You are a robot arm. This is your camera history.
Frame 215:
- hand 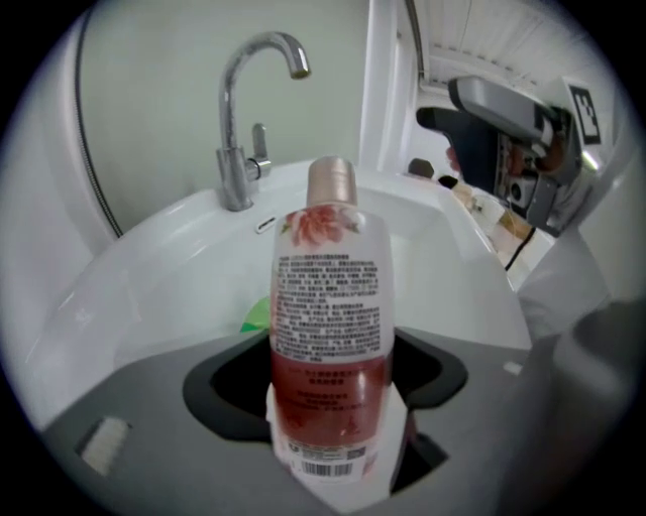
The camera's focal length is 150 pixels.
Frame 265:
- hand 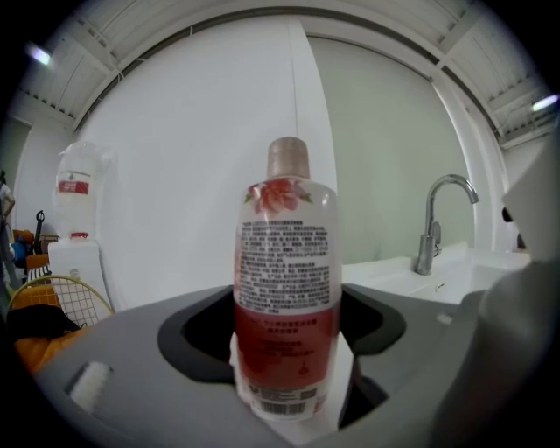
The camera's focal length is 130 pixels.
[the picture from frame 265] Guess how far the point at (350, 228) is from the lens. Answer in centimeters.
approx. 44.4 centimeters

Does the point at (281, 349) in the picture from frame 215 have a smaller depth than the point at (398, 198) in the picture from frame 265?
yes

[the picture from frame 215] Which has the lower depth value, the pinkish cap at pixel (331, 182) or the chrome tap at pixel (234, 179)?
the pinkish cap

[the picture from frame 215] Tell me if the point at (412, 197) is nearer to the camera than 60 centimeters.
yes

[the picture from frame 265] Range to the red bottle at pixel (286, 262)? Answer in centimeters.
approx. 7.1 centimeters

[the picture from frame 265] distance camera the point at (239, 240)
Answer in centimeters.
approx. 8.8 centimeters

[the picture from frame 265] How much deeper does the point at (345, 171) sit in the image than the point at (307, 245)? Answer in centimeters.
approx. 37.6 centimeters

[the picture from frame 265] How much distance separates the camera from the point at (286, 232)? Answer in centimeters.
approx. 7.4 centimeters

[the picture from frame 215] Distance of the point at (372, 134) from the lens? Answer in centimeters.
approx. 102.1 centimeters

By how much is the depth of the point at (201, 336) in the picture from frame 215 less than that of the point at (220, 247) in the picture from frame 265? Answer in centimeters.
13.3 centimeters

